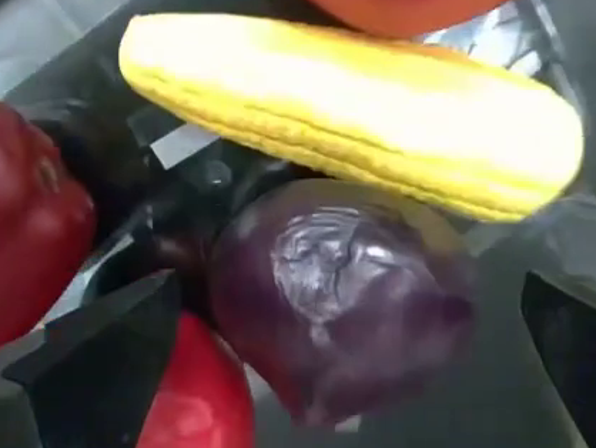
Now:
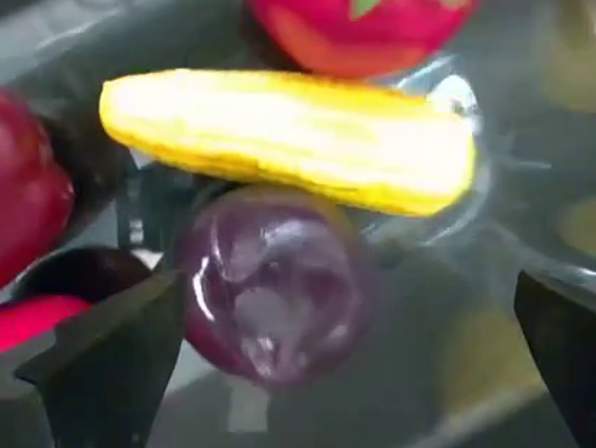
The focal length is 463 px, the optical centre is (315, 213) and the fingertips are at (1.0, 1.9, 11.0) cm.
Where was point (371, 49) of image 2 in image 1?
out of view
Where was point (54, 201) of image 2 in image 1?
[69, 225]
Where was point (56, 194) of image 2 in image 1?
[69, 216]
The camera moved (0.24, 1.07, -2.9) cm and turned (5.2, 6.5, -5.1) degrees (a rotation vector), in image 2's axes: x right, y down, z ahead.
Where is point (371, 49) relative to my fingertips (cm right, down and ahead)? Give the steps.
Same point in image 1: out of view, so can't triangulate
Estimated depth ≈ 12.7 cm
Right of the camera = (x − centre x) × depth ÷ focal length = (371 − 315) × 12.7 ÷ 463 = 1.5 cm
Down from the camera = (y − centre y) × depth ÷ focal length = (49 − 213) × 12.7 ÷ 463 = -4.5 cm
From the fingertips = (right, down, depth) − fingertips = (1.5, -4.5, 12.7) − (1.0, 1.9, 11.0) = (0.5, -6.4, 1.7) cm
If I closed now, would that point be between the fingertips? no
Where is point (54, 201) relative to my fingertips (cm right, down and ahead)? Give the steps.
Same point in image 1: (69, 225)
Lens distortion: small
Corrected for the turn = (69, 225) rotated by (-5.2, -6.5, 5.1) degrees = (-6, 243)
Disparity in x = -6 − 54 = -60 px
Pixels from centre = -6 − 315 = -321 px
Depth = (focal length × move right − pixels from centre × move ahead) ÷ disparity = (463 × 0.24 − (-321) × (-2.9)) ÷ (-60) = (111.12 − 930.9) ÷ (-60) = -819.78 ÷ (-60) = 13.7 cm
Right of the camera = (x − centre x) × depth ÷ focal length = (54 − 315) × 13.7 ÷ 463 = -7.7 cm
Down from the camera = (y − centre y) × depth ÷ focal length = (201 − 213) × 13.7 ÷ 463 = -0.4 cm
From the fingertips = (right, down, depth) − fingertips = (-7.7, -0.4, 13.7) − (1.0, 1.9, 11.0) = (-8.7, -2.3, 2.7) cm
If I closed now, would that point be between the fingertips? no
